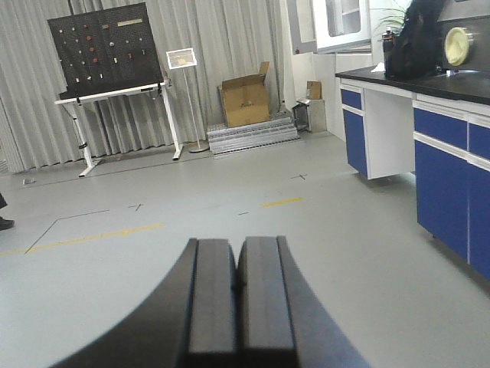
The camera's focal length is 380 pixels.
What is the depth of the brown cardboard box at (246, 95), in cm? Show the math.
Real size: about 51.9 cm
Opposite edges: (243, 76), (252, 122)
Size in pixels = sqrt((252 - 243)^2 + (122 - 76)^2) = 47 px
Depth = focal length * real size / size in pixels = 380 * 51.9 / 47 = 419.6 cm
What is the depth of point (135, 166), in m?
4.136
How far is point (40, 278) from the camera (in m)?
2.114
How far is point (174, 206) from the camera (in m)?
2.805
